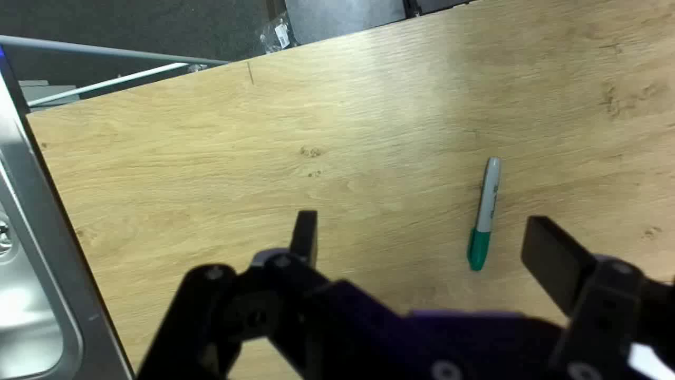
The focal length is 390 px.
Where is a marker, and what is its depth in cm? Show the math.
Pixel: (479, 243)
Edge pixels: (474, 270), (495, 157)
Size in pixels = √((495 − 474)² + (270 − 157)²) = 115 px
Real size ≈ 13.7 cm
Distance from the camera = focal length × real size ÷ size in pixels = 390 × 13.7 ÷ 115 = 46.5 cm
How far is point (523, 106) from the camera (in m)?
0.419
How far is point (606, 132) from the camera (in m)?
0.421
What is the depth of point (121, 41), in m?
1.346
